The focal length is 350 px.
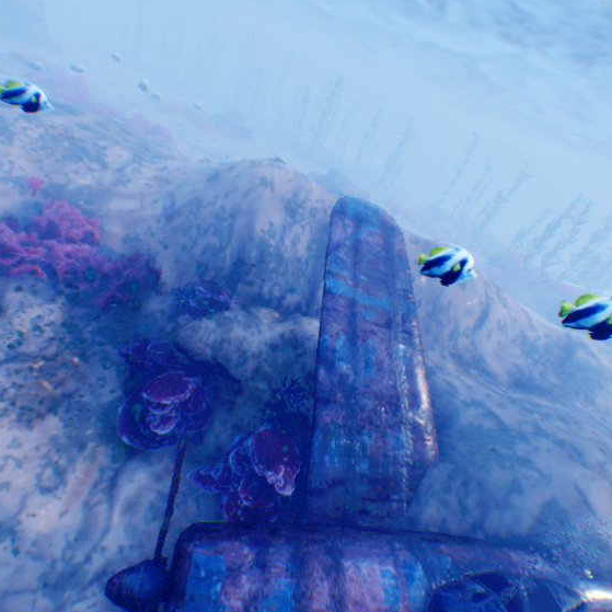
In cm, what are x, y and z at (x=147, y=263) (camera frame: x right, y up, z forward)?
(-374, 100, 830)

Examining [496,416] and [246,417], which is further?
[496,416]

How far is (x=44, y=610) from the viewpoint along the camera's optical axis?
4.07 metres

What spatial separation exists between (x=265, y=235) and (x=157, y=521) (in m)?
6.44

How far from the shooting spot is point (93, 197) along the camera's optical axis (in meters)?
8.92

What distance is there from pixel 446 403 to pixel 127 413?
6169 millimetres

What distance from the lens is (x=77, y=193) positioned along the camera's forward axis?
8786 millimetres

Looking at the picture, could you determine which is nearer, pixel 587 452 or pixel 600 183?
pixel 587 452

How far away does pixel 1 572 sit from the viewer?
4177mm

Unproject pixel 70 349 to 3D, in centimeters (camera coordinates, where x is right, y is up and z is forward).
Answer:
(-457, -86, 682)

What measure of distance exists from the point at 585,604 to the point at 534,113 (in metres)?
43.5

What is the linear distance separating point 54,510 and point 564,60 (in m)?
30.2

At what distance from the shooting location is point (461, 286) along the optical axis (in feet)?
31.7

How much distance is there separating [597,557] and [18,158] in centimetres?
1399

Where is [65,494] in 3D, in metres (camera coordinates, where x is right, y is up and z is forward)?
(-3.49, -2.73, 5.05)

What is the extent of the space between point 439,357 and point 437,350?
0.60 feet

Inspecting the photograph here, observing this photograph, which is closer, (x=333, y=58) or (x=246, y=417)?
(x=246, y=417)

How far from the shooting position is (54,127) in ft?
32.3

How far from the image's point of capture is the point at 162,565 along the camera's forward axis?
4.17m

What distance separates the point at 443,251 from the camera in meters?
3.51

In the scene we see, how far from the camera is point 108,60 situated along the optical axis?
131ft

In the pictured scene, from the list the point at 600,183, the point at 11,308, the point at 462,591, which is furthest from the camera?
the point at 600,183

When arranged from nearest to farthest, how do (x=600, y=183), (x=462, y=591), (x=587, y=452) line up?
(x=462, y=591) → (x=587, y=452) → (x=600, y=183)
